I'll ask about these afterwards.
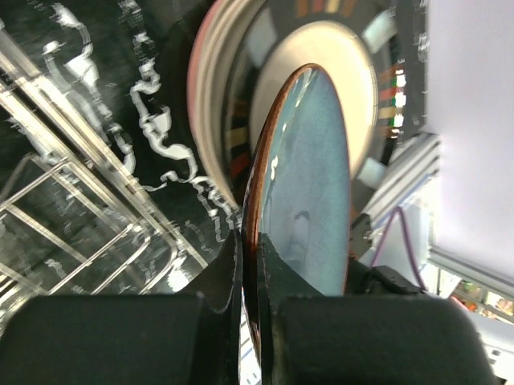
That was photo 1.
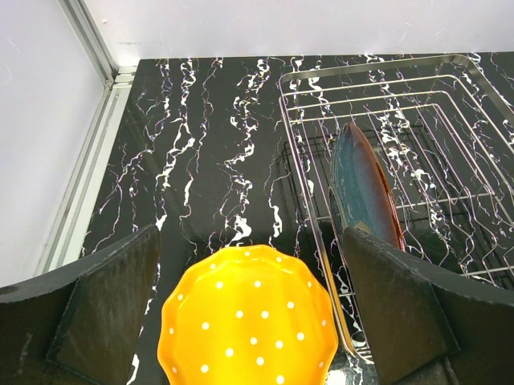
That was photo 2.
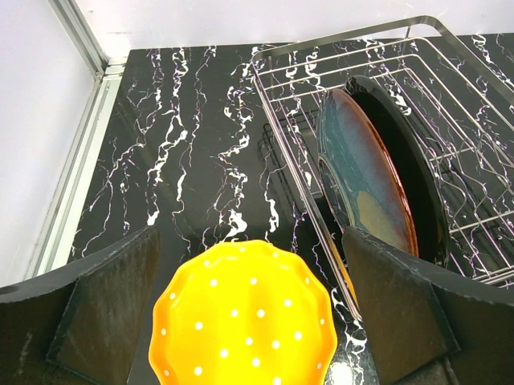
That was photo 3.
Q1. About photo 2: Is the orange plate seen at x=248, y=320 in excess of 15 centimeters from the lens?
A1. yes

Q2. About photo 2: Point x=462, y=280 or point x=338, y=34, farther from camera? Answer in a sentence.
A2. Comparing point x=462, y=280 with point x=338, y=34, the object at greater depth is point x=338, y=34.

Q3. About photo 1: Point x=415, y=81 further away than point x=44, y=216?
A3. yes

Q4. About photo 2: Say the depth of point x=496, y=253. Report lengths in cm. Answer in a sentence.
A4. Seen from the camera, point x=496, y=253 lies at a depth of 43.8 centimeters.

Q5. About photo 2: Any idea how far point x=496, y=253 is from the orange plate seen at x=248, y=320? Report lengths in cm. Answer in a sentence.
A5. The distance separating point x=496, y=253 and the orange plate seen at x=248, y=320 is roughly 36.3 centimeters.

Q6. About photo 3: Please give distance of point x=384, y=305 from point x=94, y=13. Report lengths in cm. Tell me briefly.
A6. Straight-line distance, point x=384, y=305 to point x=94, y=13: 71.6 centimeters.

